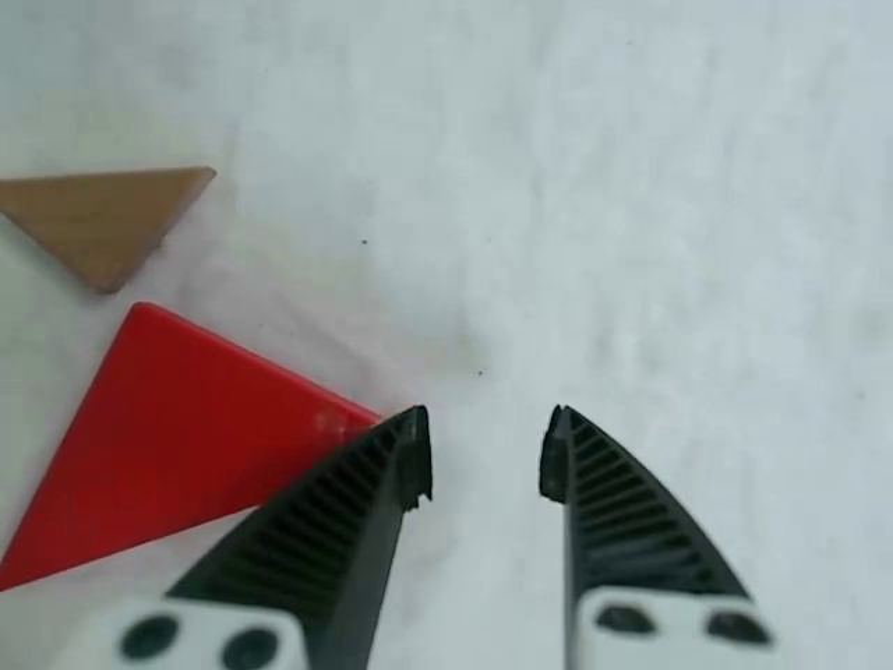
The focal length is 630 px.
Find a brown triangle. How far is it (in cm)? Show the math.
Position in the image: (101, 224)
Edge pixels: (106, 173), (114, 291)
Apparent span = √((114 - 106)² + (291 - 173)²) = 118 px
Actual span ≈ 2.7 cm
Depth = focal length × actual span / apparent span = 630 × 2.7 / 118 = 14.4 cm
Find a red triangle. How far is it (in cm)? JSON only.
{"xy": [190, 429], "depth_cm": 14.2}
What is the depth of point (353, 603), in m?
0.090
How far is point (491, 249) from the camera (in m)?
0.154
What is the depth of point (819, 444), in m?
0.164
